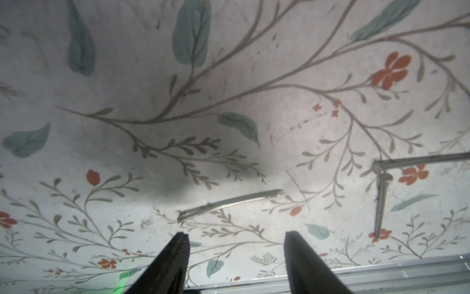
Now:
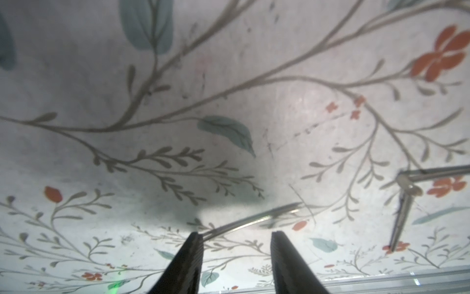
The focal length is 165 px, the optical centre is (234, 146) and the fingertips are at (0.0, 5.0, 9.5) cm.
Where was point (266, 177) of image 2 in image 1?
[268, 164]
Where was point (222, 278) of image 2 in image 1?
[226, 268]
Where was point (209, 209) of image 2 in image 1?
[220, 193]
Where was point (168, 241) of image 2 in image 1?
[182, 225]
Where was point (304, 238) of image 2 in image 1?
[300, 223]
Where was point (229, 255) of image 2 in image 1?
[234, 241]
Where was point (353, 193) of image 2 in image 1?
[339, 180]
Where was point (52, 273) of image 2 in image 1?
[71, 259]
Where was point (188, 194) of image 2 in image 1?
[204, 179]
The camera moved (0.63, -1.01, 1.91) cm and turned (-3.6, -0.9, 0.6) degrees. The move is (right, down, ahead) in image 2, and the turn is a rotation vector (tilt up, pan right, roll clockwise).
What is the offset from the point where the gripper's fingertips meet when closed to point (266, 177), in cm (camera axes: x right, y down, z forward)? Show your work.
Same point in image 1: (268, 164)
Lens distortion: small
With the camera's turn undone = (268, 164) rotated by (3.6, 0.9, -0.6) degrees = (271, 153)
Shift in y = 153 - 177 = -24 px
Pixels from centre = 153 - 146 = 7 px
Depth = (focal length * move down - pixels from centre * move ahead) / shift = (165 * (-1.01) - 7 * 1.91) / (-24) = (-166.65 - 13.37) / (-24) = -180.02 / (-24) = 7.5 cm
Right of the camera = (x - centre x) * depth / focal length = (266 - 234) * 7.5 / 165 = 1.5 cm
Down from the camera = (y - centre y) * depth / focal length = (177 - 146) * 7.5 / 165 = 1.4 cm
From the fingertips = (right, down, depth) - fingertips = (1.5, 1.4, 7.5) - (0.0, 5.0, 9.5) = (1.5, -3.6, -2.0) cm
Would closing now pinch that exact spot? no
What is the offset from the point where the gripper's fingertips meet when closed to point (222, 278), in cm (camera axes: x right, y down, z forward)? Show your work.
Same point in image 1: (226, 268)
Lens distortion: small
With the camera's turn undone = (226, 268) rotated by (3.6, 0.9, -0.6) degrees = (230, 253)
Shift in y = 253 - 278 = -25 px
Pixels from centre = 253 - 146 = 107 px
Depth = (focal length * move down - pixels from centre * move ahead) / shift = (165 * (-1.01) - 107 * 1.91) / (-25) = (-166.65 - 204.37) / (-25) = -371.02 / (-25) = 14.8 cm
Right of the camera ≈ -1.1 cm
Down from the camera ≈ 11.1 cm
From the fingertips = (right, down, depth) - fingertips = (-1.1, 11.1, 14.8) - (0.0, 5.0, 9.5) = (-1.1, 6.1, 5.3) cm
Would closing now pinch that exact spot? no
